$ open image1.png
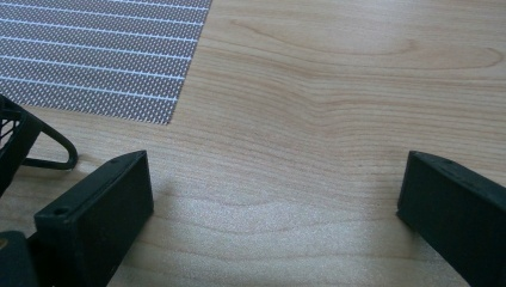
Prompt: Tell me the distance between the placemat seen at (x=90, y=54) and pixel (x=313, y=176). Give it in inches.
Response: 4.9 in

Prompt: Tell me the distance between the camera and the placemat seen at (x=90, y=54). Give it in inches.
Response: 5.2 in

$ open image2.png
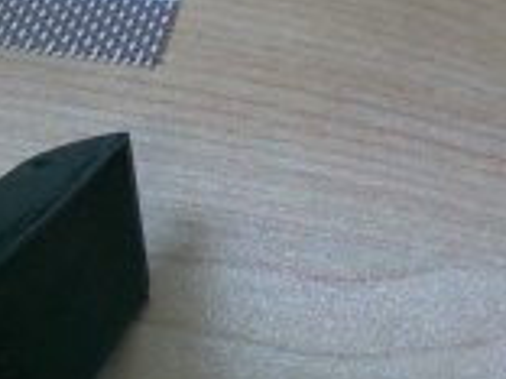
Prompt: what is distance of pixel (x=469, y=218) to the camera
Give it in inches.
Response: 3.9 in

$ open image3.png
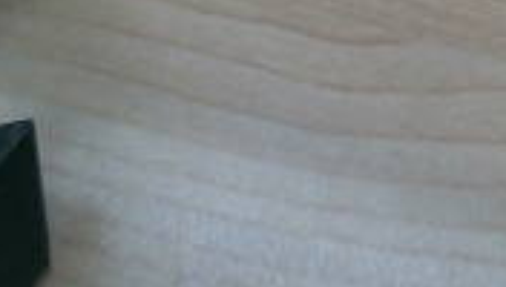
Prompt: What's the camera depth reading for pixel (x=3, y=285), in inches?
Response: 3.0 in

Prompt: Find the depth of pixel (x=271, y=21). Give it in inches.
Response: 4.7 in

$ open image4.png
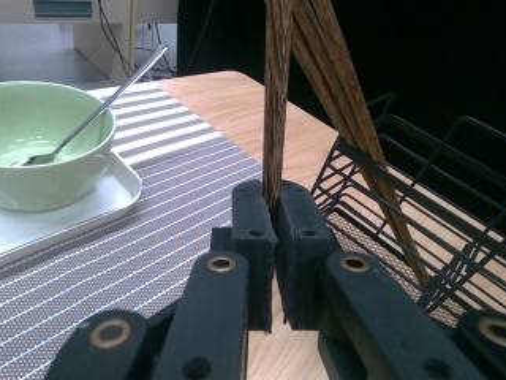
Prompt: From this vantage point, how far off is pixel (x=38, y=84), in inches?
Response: 11.1 in

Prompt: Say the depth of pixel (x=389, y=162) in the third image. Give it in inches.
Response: 4.2 in

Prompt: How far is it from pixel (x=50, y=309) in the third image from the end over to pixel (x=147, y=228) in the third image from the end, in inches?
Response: 1.4 in

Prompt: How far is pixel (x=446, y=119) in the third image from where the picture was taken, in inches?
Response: 4.3 in

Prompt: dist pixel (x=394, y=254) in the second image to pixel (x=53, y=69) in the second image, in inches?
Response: 2.5 in

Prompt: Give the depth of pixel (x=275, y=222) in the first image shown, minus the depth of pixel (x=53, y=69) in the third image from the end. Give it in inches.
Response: -1.0 in

